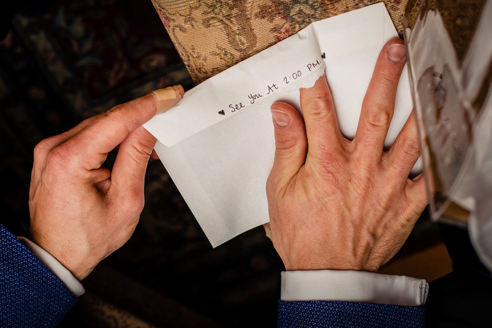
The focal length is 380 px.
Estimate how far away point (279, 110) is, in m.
0.282
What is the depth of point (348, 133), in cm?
30.1
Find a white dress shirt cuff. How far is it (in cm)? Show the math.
Pixel: (352, 288)
Endpoints: (282, 283), (428, 290)
Size in pixels = sqrt((428 - 282)^2 + (290 - 283)^2) = 146 px
True size: about 11.0 cm
Distance = focal length * true size / size in pixels = 380 * 11.0 / 146 = 28.6 cm
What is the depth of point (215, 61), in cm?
27.9
